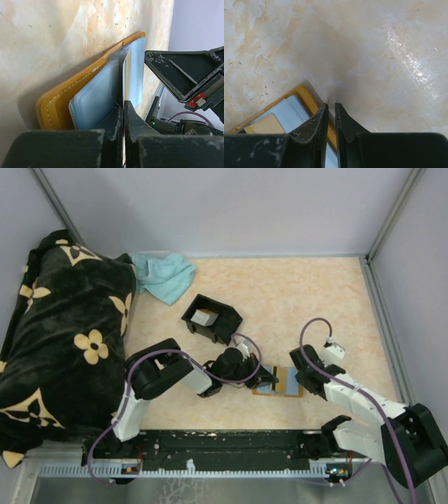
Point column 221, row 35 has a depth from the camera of 43.8 centimetres.
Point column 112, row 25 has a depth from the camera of 12.5 centimetres.
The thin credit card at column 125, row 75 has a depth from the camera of 14.2 centimetres.
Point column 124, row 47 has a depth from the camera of 14.0 centimetres.
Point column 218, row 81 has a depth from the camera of 16.0 centimetres.
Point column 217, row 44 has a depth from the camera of 45.7 centimetres.
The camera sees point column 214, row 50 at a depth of 16.7 centimetres.
